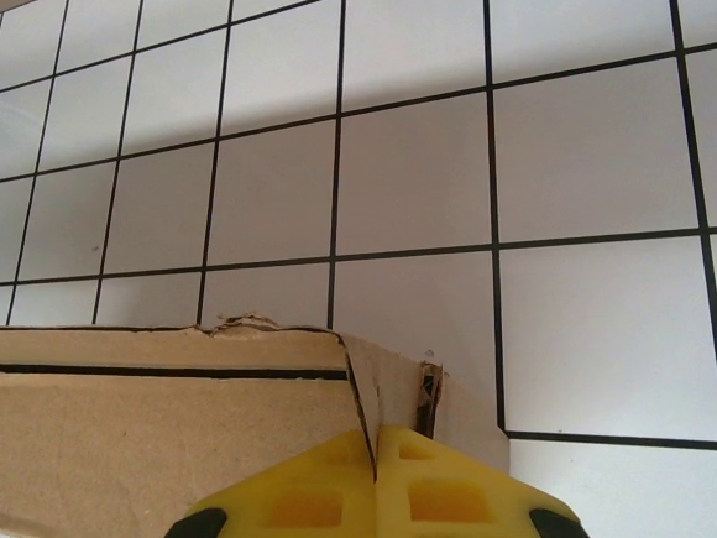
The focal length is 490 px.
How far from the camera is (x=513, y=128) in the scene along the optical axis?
0.928 ft

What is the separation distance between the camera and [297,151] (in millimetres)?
337

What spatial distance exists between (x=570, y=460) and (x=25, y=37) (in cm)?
60.8

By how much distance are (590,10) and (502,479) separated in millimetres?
301

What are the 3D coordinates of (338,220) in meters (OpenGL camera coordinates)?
(-0.013, 0.031, -0.313)

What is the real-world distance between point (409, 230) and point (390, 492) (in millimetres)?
234

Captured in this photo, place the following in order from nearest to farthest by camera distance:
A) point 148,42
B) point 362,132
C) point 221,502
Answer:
point 221,502
point 362,132
point 148,42

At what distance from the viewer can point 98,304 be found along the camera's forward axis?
37.5cm

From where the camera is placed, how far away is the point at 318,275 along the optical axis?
0.31 meters

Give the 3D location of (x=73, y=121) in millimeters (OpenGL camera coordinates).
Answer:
(-254, 131, -438)

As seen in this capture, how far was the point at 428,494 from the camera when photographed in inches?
2.73

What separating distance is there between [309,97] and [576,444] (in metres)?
0.27

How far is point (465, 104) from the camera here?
0.30 meters

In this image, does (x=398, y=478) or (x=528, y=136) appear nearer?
(x=398, y=478)

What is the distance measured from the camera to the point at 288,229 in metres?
0.33

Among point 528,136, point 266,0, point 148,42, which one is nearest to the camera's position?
point 528,136

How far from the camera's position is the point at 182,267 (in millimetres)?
352

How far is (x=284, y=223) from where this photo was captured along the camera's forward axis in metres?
0.33

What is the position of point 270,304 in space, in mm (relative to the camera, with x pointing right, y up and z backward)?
(-57, -23, -317)

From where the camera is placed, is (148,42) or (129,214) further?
(148,42)

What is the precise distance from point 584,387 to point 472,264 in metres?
0.09

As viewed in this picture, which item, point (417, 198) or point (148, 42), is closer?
point (417, 198)

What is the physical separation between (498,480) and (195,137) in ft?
1.20
